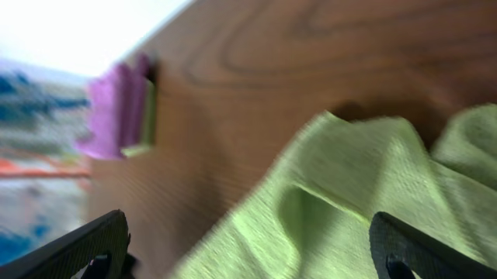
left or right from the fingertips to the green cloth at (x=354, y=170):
right
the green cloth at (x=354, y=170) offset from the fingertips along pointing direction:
0.050 m
